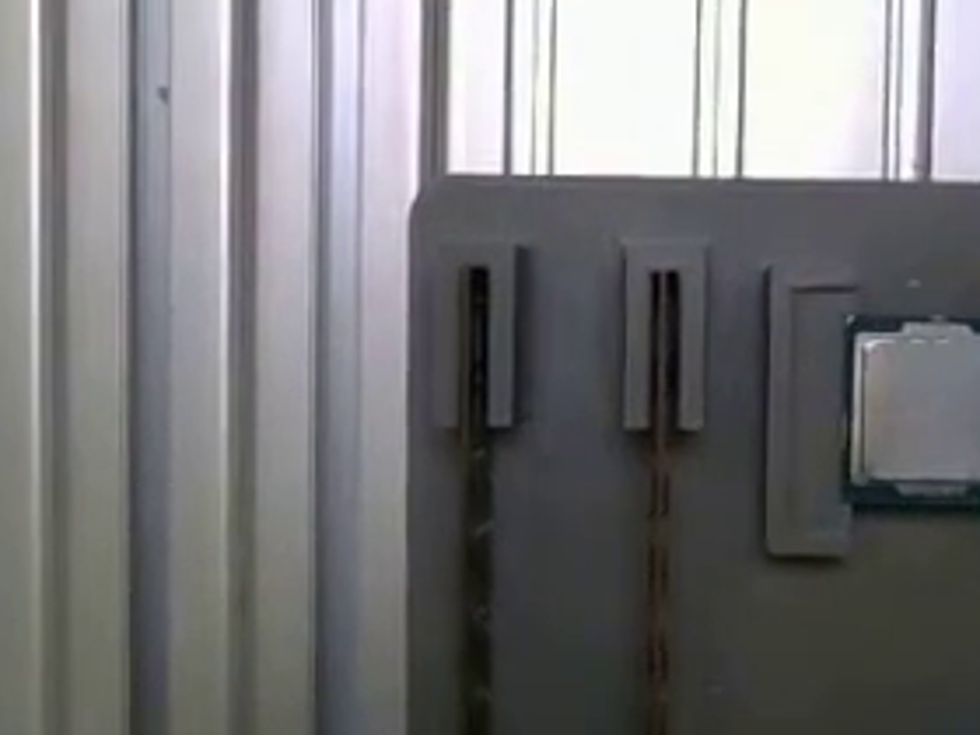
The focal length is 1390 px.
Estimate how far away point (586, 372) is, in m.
0.28
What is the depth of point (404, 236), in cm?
28.5
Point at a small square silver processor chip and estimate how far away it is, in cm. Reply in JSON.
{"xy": [932, 379], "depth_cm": 26.9}
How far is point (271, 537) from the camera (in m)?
0.29
